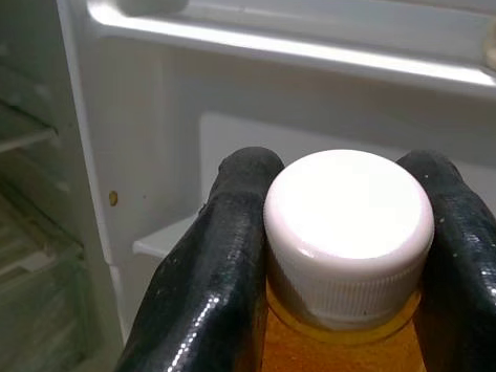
Question: I'm curious how wide the white cap at (x=349, y=217) is.
Answer: approx. 25mm

Question: depth of the white cap at (x=349, y=217)
Answer: approx. 66mm

